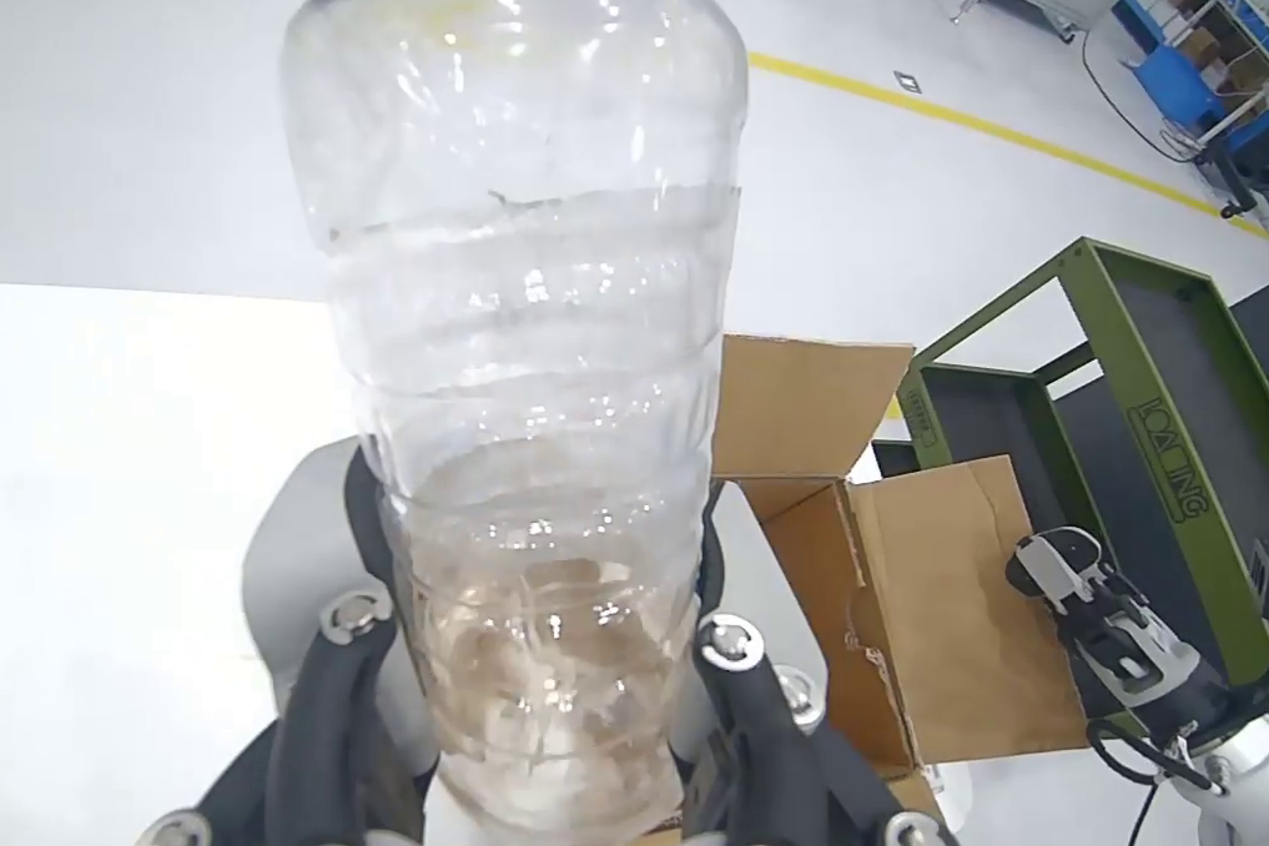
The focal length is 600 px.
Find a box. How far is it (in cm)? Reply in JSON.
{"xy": [941, 661], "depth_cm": 44.9}
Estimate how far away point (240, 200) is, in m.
1.320
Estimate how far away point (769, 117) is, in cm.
206.9
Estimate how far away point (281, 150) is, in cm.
140.1
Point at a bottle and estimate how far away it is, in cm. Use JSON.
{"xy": [514, 99], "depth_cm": 7.6}
